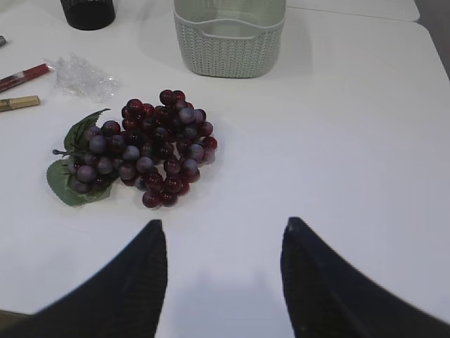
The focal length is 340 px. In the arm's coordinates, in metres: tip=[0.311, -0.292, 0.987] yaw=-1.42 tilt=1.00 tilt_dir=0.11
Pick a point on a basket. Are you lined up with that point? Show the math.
Basket: at (228, 42)
Where the gripper would land, going straight down: (200, 319)
Error right in the image ≈ 0.027 m
Error up in the image ≈ 0.322 m
Image right, in the arm's axes = (cos(yaw), sin(yaw)) = (cos(-1.42), sin(-1.42)) = (0.150, -0.989)
Image up, in the arm's axes = (-sin(yaw), cos(yaw)) = (0.989, 0.150)
Move = error right × image right + error up × image up = 0.027 × (0.150, -0.989) + 0.322 × (0.989, 0.150) = (0.323, 0.022) m
New position = tip + move = (0.311, -0.292) + (0.323, 0.022) = (0.634, -0.270) m
Length of the move = √(0.323² + 0.022²) = 0.324 m
Lined up (within 0.02 m)? 0.324 ≥ 0.02, so no
